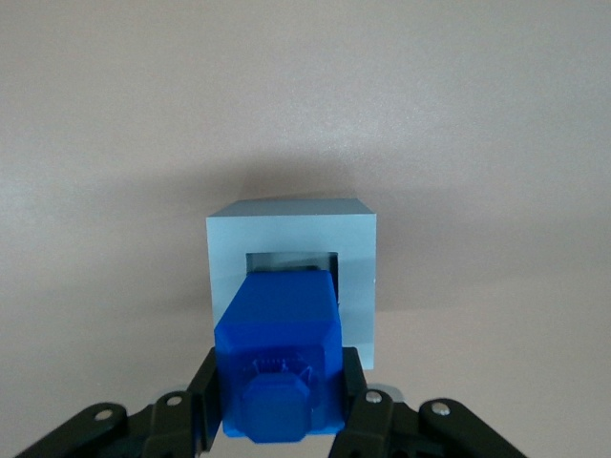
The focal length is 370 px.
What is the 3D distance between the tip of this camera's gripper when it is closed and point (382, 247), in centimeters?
14.8

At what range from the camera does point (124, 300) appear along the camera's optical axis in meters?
0.289

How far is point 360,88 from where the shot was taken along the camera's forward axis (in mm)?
261

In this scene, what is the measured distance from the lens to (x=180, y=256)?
0.927 feet

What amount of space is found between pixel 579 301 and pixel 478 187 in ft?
0.413

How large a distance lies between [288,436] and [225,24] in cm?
25.4

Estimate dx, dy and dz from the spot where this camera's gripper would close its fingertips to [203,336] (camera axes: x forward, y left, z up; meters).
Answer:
(0.140, 0.075, -0.032)

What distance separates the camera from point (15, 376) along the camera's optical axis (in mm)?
301

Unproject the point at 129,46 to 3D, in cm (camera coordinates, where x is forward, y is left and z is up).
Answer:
(25.6, 12.6, 12.9)

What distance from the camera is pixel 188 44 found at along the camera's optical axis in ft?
0.838

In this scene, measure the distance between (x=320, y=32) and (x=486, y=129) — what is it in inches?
5.40

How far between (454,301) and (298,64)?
0.704 feet

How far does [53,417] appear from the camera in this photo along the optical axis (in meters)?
0.308

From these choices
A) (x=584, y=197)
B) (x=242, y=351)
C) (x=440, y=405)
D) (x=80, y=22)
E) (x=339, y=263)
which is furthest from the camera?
(x=584, y=197)

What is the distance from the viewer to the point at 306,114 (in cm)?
26.4

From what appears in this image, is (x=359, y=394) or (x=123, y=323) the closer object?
(x=359, y=394)

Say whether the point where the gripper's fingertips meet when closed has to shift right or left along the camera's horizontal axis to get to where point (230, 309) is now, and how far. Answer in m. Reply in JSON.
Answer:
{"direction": "left", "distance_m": 0.023}

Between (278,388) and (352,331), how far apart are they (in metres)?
0.096

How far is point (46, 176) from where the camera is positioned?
0.272m

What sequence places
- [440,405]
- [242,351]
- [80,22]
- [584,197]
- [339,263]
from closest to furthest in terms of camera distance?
[440,405]
[242,351]
[339,263]
[80,22]
[584,197]

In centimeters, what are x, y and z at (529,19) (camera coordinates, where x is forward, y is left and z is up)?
(25.2, -15.2, 14.6)

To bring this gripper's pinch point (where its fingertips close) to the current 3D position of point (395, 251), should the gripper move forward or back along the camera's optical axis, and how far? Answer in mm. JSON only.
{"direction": "forward", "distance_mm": 127}

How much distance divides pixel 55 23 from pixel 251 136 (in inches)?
6.09

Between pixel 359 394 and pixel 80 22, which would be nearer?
pixel 359 394

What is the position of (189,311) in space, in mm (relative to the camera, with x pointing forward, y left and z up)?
(291, 95, -65)

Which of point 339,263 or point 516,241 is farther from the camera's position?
point 516,241

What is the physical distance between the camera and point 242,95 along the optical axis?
0.858ft
